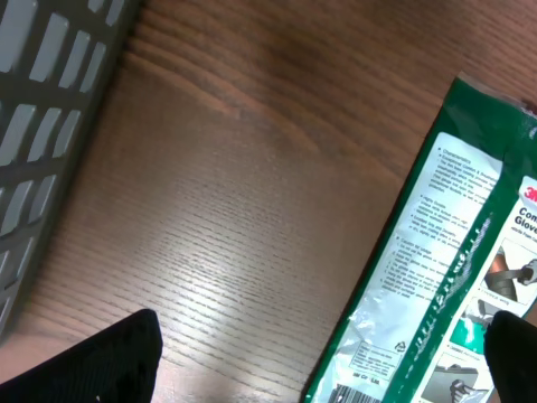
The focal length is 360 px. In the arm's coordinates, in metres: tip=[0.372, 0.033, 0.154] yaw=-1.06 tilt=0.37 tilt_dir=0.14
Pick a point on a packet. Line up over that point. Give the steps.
Packet: pixel (505, 180)
Going straight down, the gripper lands at: (287, 224)
Error right in the image ≈ 0.151 m
Error up in the image ≈ 0.032 m
Image right, in the arm's axes = (cos(yaw), sin(yaw)) = (cos(-1.06), sin(-1.06)) = (0.489, -0.872)
Image up, in the arm's axes = (-sin(yaw), cos(yaw)) = (0.872, 0.489)
Move = error right × image right + error up × image up = 0.151 × (0.489, -0.872) + 0.032 × (0.872, 0.489) = (0.102, -0.116) m
New position = tip + move = (0.372, 0.033) + (0.102, -0.116) = (0.474, -0.083) m
Length of the move = √(0.102² + (-0.116)²) = 0.154 m
Already lined up (within 0.02 m)? 0.154 ≥ 0.02, so no
